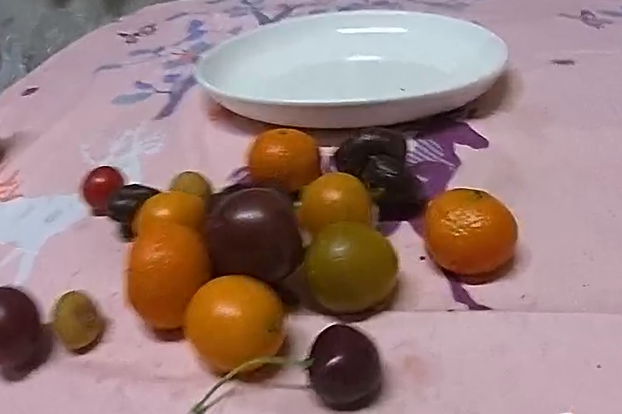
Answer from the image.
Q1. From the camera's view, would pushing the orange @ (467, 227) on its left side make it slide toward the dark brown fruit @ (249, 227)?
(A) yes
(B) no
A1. B

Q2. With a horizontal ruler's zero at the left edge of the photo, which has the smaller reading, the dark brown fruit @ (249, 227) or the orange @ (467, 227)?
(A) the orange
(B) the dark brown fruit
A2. B

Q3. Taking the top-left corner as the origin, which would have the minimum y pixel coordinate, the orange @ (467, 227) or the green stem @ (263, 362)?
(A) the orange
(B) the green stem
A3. A

